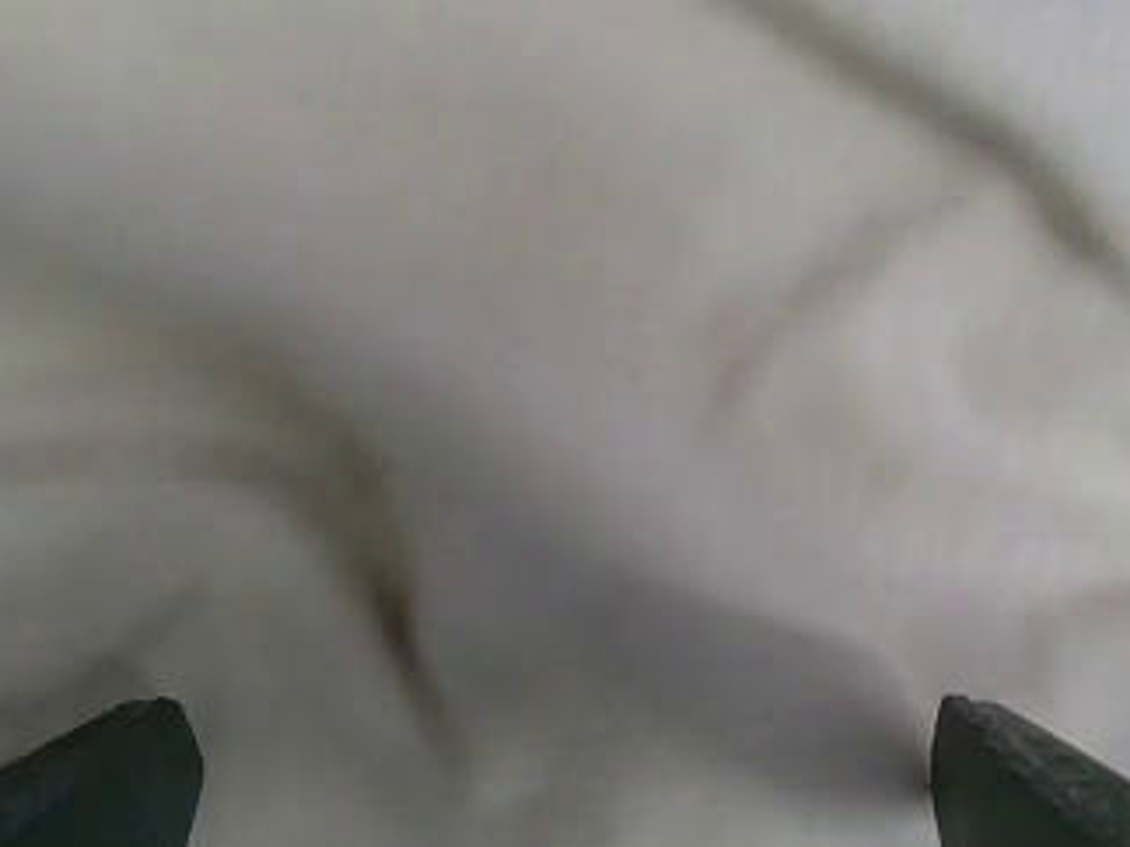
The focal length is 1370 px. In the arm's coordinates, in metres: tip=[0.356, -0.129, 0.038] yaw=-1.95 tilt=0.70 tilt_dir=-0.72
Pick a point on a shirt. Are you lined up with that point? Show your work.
Shirt: at (816, 145)
Going straight down, the gripper lands at: (515, 665)
Offset right in the picture ~ 0.038 m
Offset up in the picture ~ 0.062 m
Picture right, in the arm's axes = (cos(yaw), sin(yaw)) = (cos(-1.95), sin(-1.95)) = (-0.370, -0.929)
Picture up, in the arm's axes = (-sin(yaw), cos(yaw)) = (0.929, -0.370)
Move = offset right * picture right + offset up * picture up = 0.038 * (-0.370, -0.929) + 0.062 * (0.929, -0.370) = (0.044, -0.058) m
Target = tip + move = (0.356, -0.129) + (0.044, -0.058) = (0.400, -0.187) m
Length of the move = sqrt(0.044**2 + (-0.058)**2) = 0.073 m
Lined up (within 0.02 m)? 0.073 >= 0.02, so no
